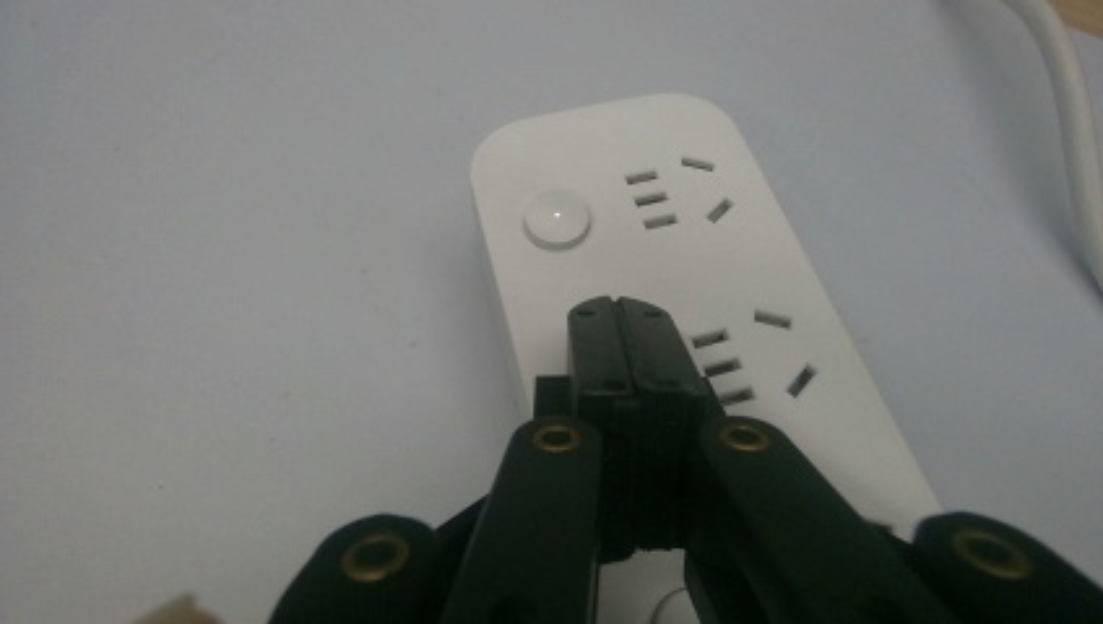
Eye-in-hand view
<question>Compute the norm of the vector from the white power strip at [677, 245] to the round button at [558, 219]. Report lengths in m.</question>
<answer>0.03 m</answer>
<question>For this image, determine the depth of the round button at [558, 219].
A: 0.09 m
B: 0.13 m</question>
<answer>B</answer>
